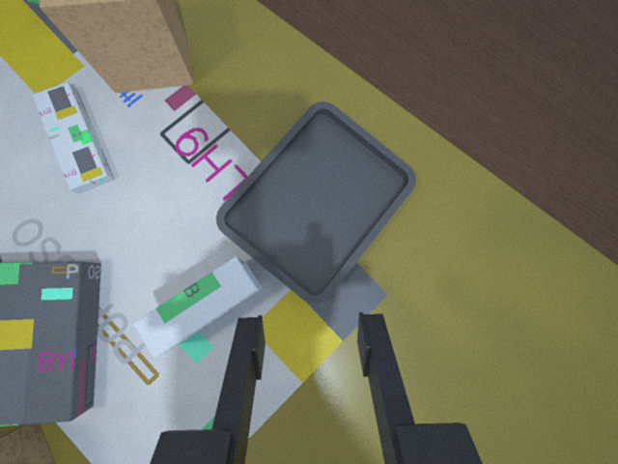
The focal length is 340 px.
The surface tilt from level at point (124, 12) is 90°.
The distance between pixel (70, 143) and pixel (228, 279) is 6.7 inches.
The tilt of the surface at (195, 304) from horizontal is 0°.
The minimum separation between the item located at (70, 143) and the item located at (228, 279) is 4.4 inches.
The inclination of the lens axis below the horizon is 80°.
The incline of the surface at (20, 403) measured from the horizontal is 0°.
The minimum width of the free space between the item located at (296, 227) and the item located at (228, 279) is 0.2 inches.
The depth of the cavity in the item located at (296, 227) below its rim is 0.4 inches.
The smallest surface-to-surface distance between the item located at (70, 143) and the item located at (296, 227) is 3.5 inches.
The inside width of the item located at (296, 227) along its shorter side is 3.7 inches.
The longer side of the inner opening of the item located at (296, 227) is 4.9 inches.
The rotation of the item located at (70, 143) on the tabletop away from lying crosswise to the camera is 65°.
